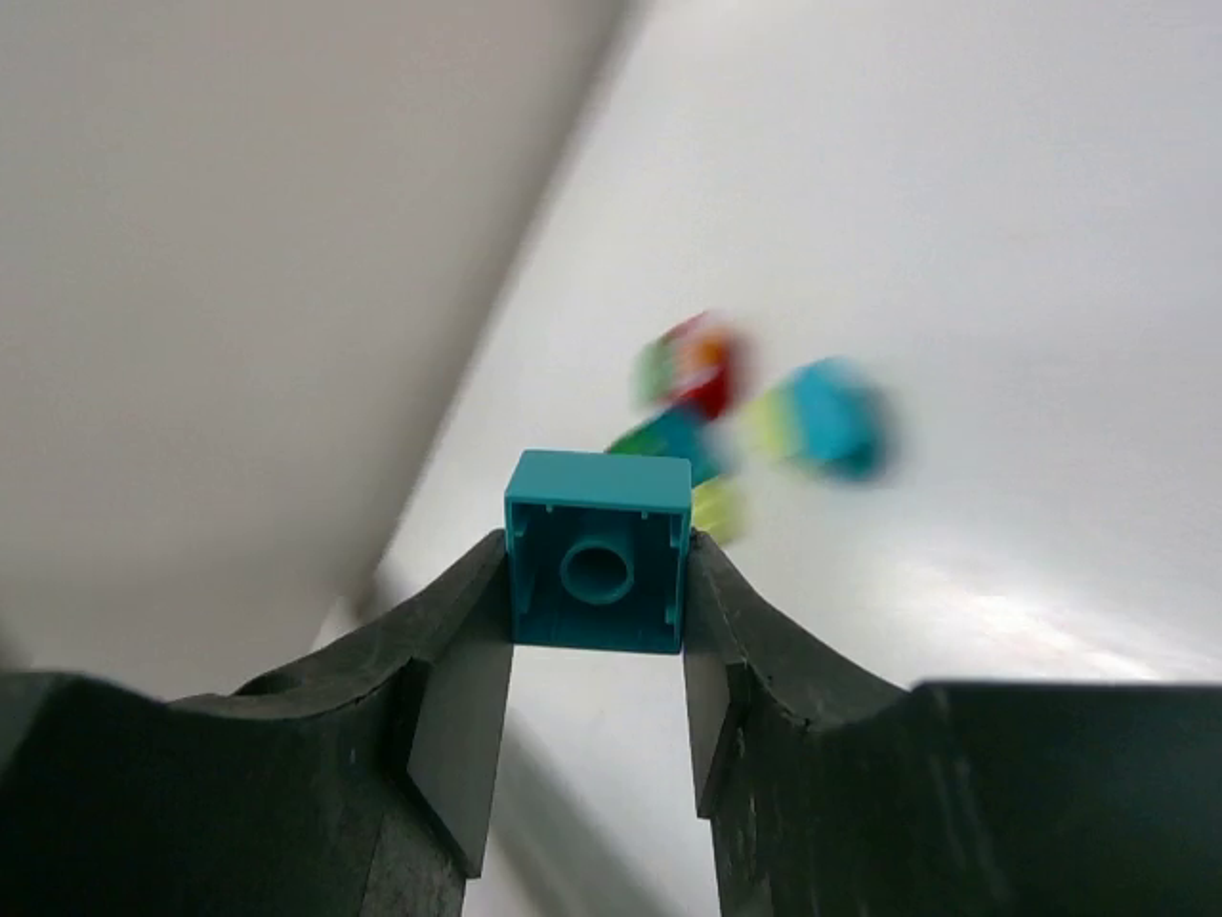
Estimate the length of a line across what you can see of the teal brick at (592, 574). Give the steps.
Real size ≈ 3.8 cm
Edge pixels: (588, 648), (601, 453)
Apparent size = sqrt((601 - 588)^2 + (648 - 453)^2) = 195 px
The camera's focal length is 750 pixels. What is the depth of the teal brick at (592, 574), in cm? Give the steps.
Distance from the camera = focal length * real size / apparent size = 750 * 3.8 / 195 = 14.6 cm
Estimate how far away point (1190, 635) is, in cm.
25.8
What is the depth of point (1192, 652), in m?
0.256
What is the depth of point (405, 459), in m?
0.845
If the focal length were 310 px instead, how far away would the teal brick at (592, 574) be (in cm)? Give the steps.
Distance from the camera = focal length * real size / apparent size = 310 * 3.8 / 195 = 6.0 cm
